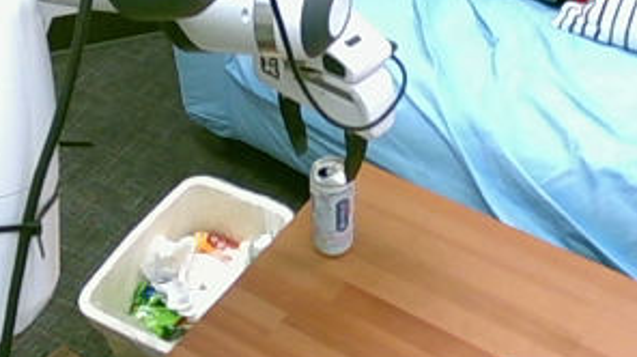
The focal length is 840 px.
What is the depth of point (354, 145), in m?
0.986
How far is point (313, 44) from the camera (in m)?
0.793
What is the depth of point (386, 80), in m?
0.915
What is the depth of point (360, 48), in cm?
89.6
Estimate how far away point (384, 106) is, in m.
0.923
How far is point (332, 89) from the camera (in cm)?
94.7
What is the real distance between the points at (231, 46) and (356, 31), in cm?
16.0
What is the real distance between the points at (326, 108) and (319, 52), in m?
0.165
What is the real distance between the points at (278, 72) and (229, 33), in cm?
20.6
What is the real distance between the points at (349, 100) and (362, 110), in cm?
2.6
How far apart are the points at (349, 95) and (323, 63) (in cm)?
5.1
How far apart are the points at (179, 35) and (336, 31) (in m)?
0.153
